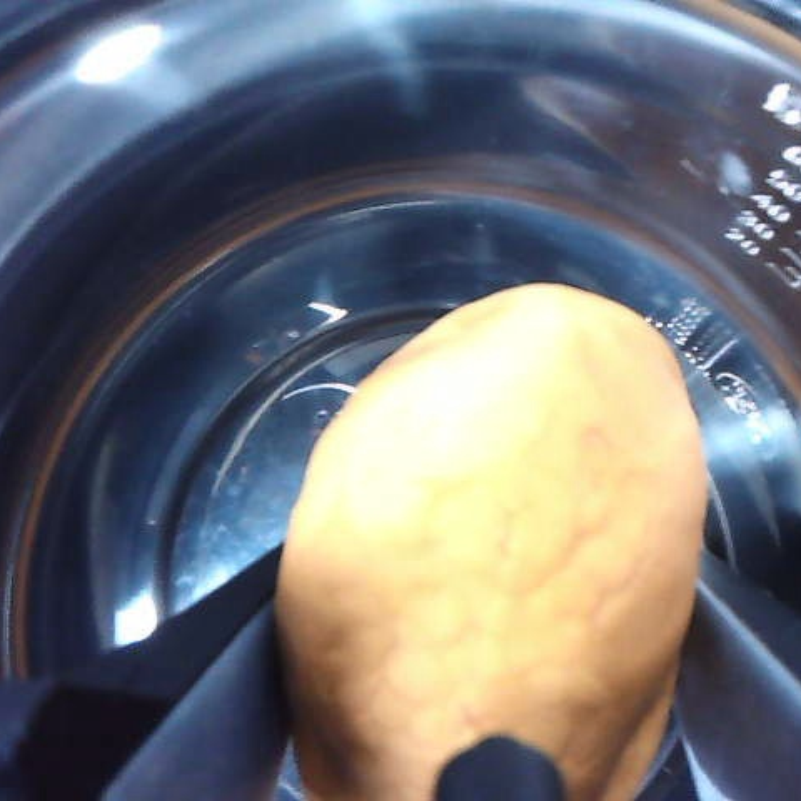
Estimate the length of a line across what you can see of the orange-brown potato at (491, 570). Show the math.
True size ≈ 6.7 cm
Edges: (491, 296), (491, 735)
Size in the image = 735 − 296 = 439 px
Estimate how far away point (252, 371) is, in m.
0.180
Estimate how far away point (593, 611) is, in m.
0.106
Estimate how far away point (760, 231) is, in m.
0.141
